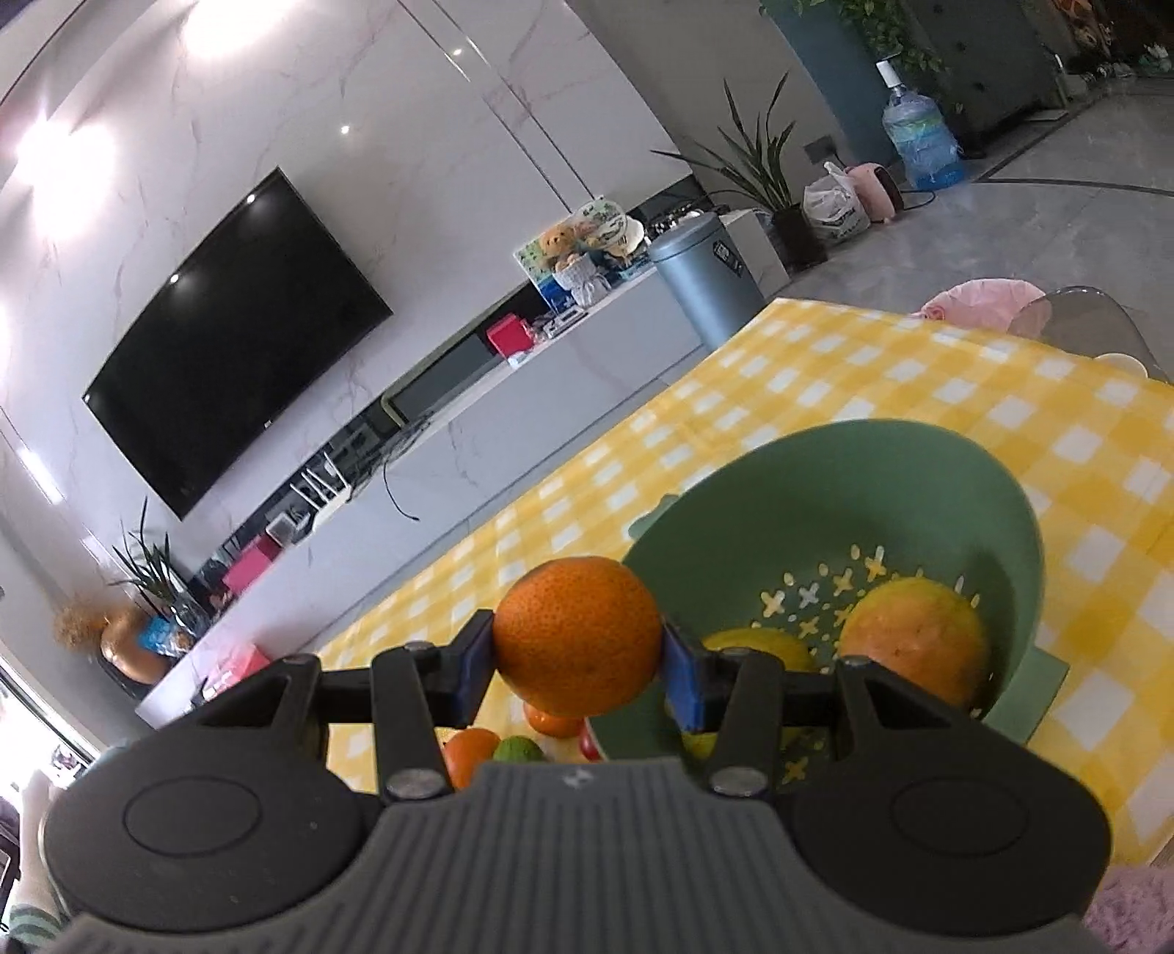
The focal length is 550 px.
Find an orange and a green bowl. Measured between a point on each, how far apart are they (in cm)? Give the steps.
Orange: pixel (577, 627), depth ≈ 11.1 cm
Green bowl: pixel (821, 514), depth ≈ 27.2 cm
Difference across the image ≈ 12.9 cm
Depth difference = 27.2 − 11.1 = 16.1 cm
Total distance = √(difference across the image² + depth difference²) = √(12.9² + 16.1²) = 20.6 cm
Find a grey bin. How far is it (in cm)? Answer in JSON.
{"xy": [706, 276], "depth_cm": 143.1}
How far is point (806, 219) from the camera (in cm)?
167.7
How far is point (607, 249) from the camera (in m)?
1.739
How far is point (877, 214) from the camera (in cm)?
163.4
